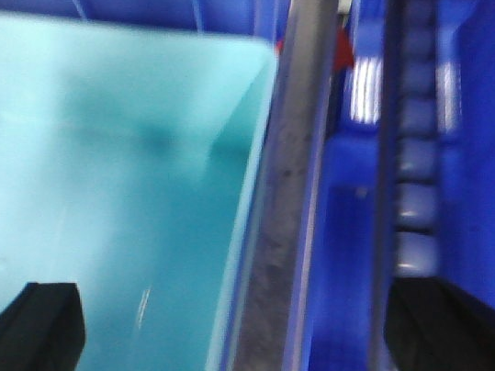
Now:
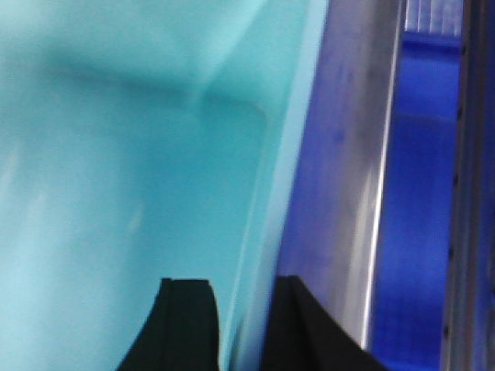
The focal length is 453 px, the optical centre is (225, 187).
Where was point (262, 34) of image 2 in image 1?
[242, 113]
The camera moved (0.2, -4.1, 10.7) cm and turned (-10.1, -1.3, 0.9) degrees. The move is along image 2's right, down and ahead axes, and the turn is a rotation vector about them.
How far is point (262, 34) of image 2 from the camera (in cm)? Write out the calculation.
In image 1: (242, 113)
Lens distortion: small
Corrected for the turn = (242, 113) rotated by (10.1, 1.3, -0.9) degrees = (251, 27)
Parallax in x = 251 - 262 = -11 px
Pixels from centre = 251 - 225 = 26 px
Depth = (focal length * move right - pixels from centre * move ahead) / parallax = (453 * 0.2 - 26 * 10.7) / (-11) = (90.6 - 278.2) / (-11) = -187.6 / (-11) = 17.1 cm
